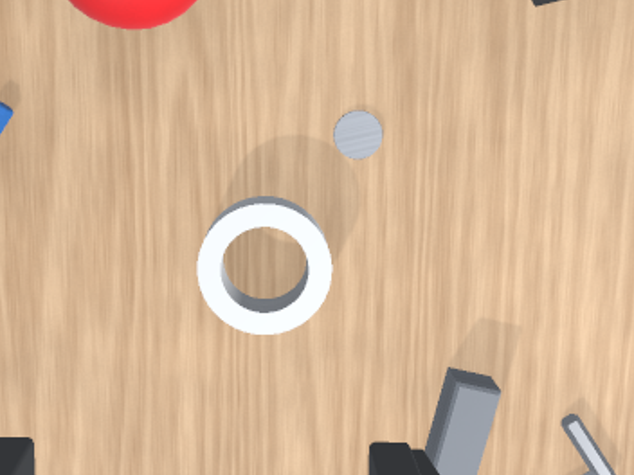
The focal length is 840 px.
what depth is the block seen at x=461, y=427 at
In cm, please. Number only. 31.9
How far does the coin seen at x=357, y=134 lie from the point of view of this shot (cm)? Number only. 31.2
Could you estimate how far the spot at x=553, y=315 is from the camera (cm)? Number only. 33.1
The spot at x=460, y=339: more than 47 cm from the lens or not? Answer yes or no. no
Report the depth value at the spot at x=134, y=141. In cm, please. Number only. 31.0
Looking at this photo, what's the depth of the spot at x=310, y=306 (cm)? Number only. 30.6
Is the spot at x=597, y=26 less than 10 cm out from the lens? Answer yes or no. no
